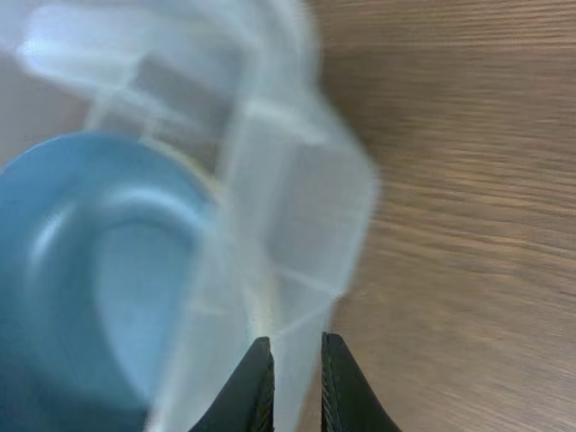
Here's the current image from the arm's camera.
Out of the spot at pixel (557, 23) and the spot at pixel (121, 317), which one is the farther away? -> the spot at pixel (121, 317)
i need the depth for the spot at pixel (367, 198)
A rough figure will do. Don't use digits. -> eight inches
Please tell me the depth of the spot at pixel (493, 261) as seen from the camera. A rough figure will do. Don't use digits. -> seven inches
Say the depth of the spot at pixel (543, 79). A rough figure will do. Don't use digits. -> seven inches
